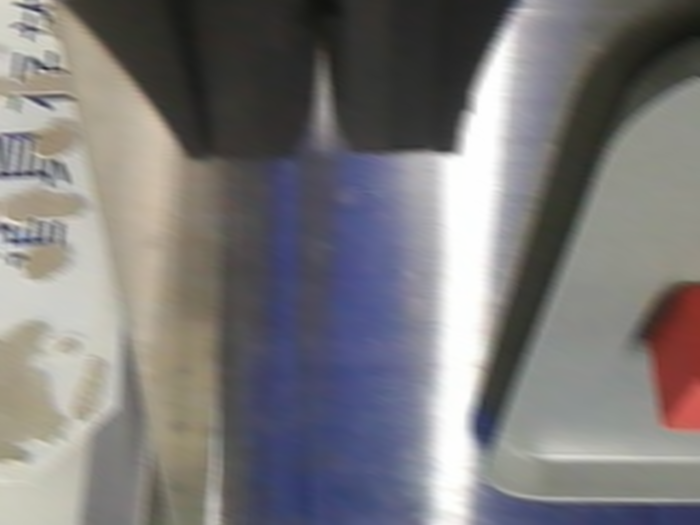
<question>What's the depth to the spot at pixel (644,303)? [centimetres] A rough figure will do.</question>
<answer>35</answer>
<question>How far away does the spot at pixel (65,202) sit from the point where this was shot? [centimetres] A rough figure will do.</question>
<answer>92</answer>
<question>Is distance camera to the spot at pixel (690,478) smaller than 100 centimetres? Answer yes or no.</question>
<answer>yes</answer>
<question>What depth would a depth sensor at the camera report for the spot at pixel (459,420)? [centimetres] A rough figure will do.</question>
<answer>41</answer>
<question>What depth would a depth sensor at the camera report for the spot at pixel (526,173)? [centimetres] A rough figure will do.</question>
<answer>30</answer>
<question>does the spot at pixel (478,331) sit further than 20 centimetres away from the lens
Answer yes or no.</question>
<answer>yes</answer>
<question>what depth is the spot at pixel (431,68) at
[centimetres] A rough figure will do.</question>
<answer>10</answer>
